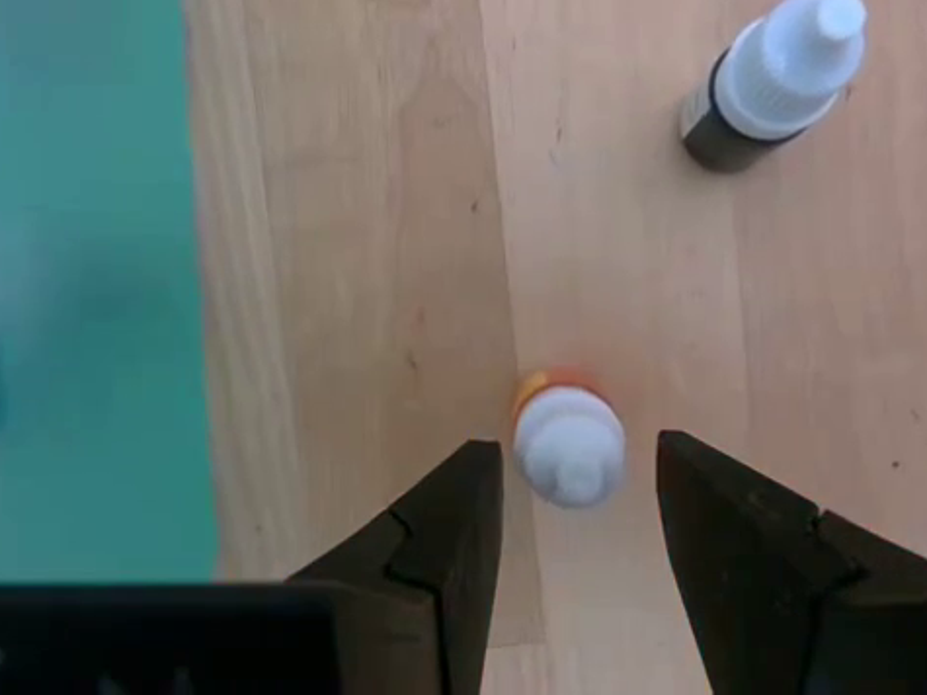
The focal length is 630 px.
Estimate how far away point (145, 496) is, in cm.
13.1
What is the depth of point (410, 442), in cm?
13.0
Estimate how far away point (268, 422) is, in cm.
13.0
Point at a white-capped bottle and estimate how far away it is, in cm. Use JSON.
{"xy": [783, 71], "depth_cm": 8.7}
